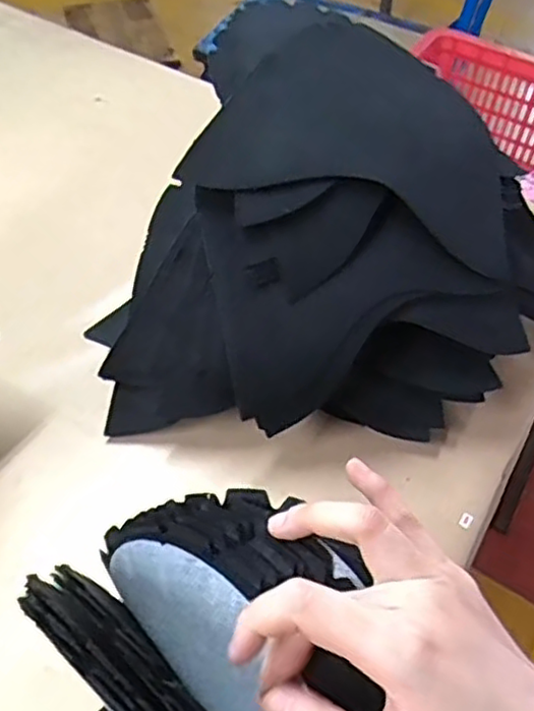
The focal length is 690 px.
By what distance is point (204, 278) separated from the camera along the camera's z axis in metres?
0.504

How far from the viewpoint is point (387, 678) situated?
0.252 meters

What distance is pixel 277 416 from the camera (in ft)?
1.671

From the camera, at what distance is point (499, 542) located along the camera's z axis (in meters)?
1.332

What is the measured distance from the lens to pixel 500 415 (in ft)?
1.860

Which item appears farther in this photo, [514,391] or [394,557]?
[514,391]

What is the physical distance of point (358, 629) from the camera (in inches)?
9.99

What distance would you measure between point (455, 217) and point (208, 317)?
0.196m

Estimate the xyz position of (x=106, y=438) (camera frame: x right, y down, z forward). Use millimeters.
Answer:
(-125, 65, 549)

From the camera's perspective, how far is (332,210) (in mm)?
484

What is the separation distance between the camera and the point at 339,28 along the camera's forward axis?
57.8cm

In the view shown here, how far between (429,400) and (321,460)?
0.312 feet

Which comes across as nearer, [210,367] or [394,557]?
[394,557]

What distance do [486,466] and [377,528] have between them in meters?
0.288

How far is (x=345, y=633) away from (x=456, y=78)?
3.458 ft

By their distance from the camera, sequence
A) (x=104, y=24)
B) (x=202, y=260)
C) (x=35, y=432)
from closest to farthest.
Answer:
(x=202, y=260) < (x=35, y=432) < (x=104, y=24)

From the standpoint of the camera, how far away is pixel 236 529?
12.37 inches

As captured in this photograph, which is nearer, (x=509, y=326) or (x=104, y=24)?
(x=509, y=326)

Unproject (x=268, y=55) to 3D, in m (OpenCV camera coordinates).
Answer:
(0.001, -0.231, 0.526)

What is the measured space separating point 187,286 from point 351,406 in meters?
0.155

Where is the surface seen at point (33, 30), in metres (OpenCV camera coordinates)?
(-0.302, -0.420, 0.892)

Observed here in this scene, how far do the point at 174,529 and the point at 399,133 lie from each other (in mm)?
328

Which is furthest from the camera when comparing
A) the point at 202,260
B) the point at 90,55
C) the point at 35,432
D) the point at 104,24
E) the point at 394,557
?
the point at 104,24
